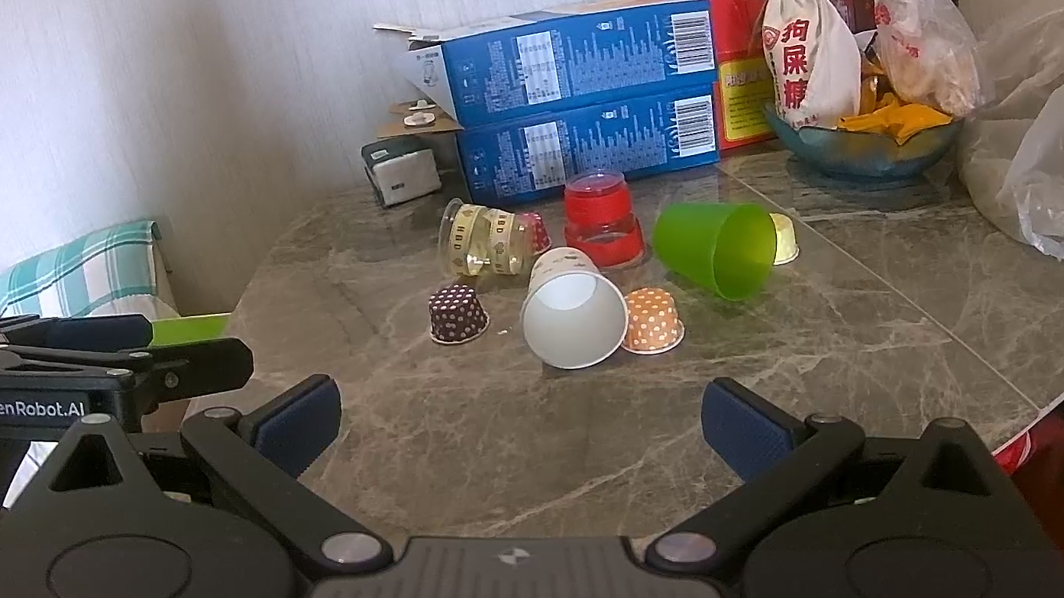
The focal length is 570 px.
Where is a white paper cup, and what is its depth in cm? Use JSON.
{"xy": [573, 315], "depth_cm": 37.1}
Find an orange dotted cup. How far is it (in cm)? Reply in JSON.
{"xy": [653, 331], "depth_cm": 37.8}
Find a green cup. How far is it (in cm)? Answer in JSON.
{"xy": [721, 245], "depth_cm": 40.4}
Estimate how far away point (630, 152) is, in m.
0.659
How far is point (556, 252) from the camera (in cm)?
42.7
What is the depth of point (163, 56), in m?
0.749
